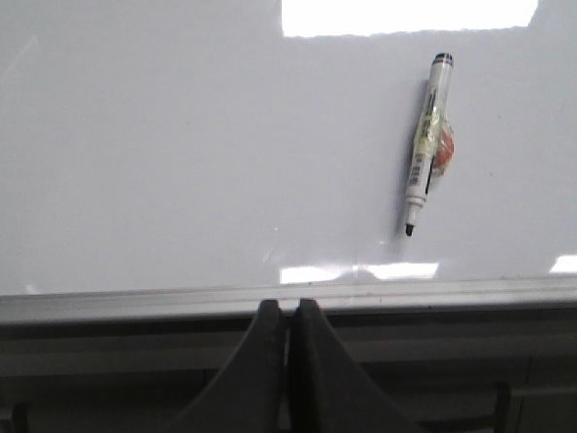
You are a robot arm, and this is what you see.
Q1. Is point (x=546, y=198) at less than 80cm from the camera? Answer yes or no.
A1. yes

